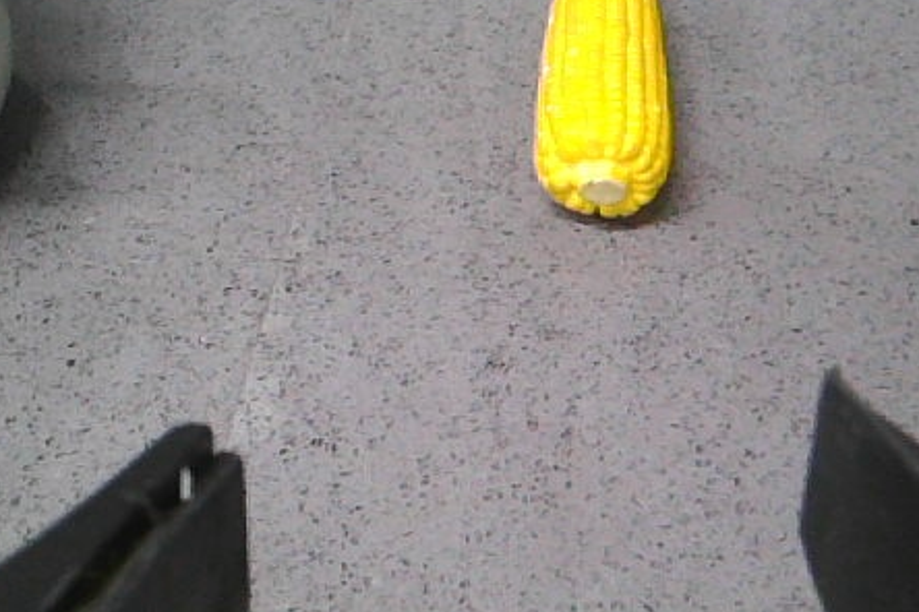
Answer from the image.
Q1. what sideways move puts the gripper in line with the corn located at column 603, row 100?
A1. Right by 3.3 cm

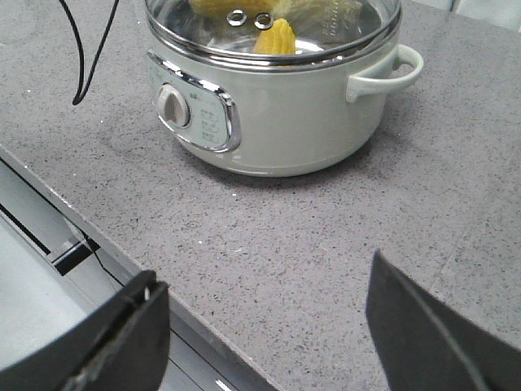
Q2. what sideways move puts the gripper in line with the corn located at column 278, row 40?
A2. Right by 1.5 cm

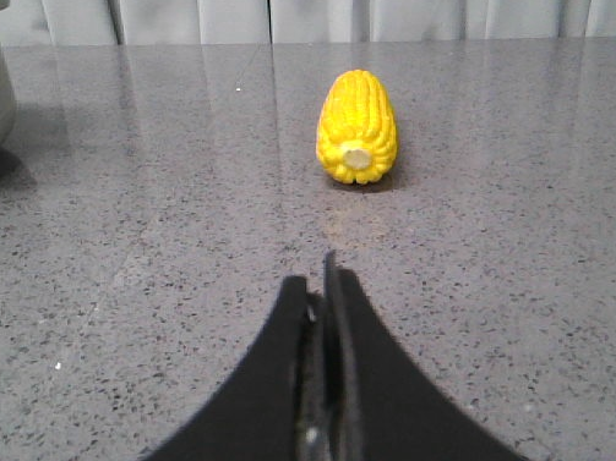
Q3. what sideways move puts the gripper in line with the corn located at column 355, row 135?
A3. Right by 2.3 cm

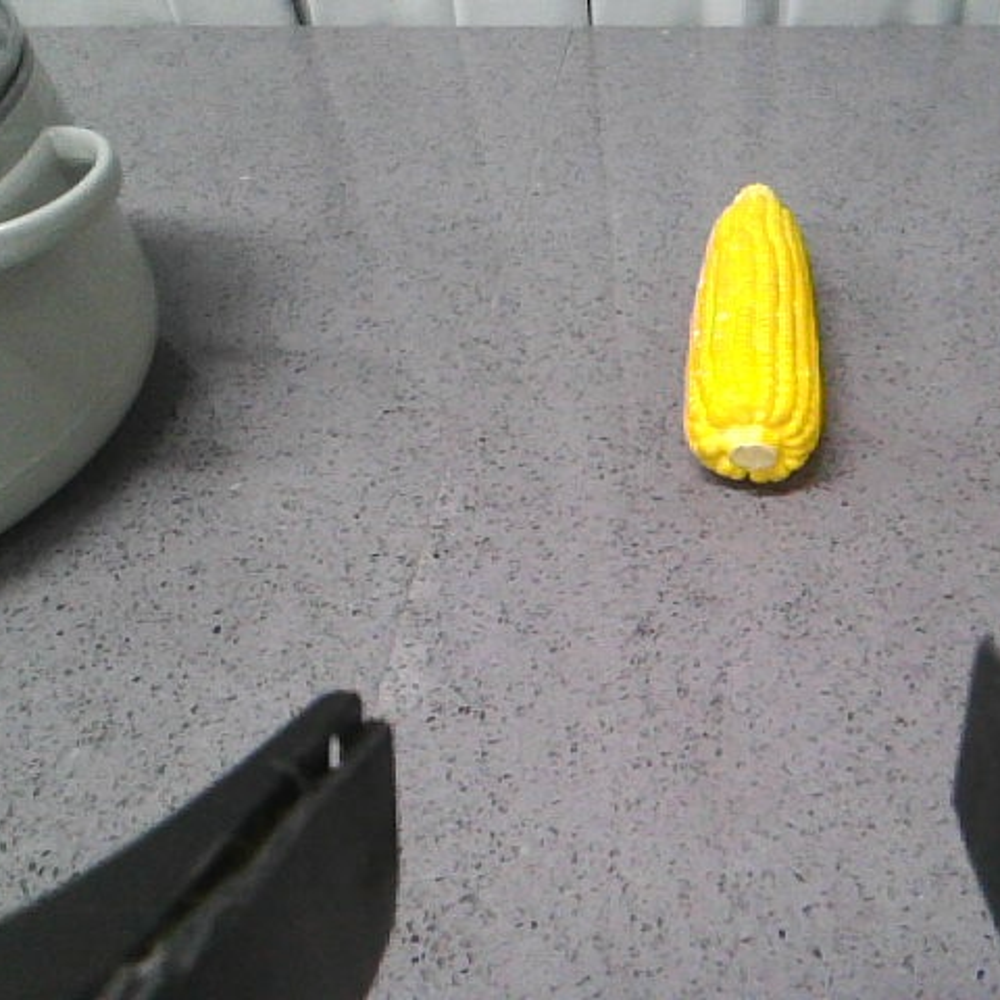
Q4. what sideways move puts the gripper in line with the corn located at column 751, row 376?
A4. Right by 3.1 cm

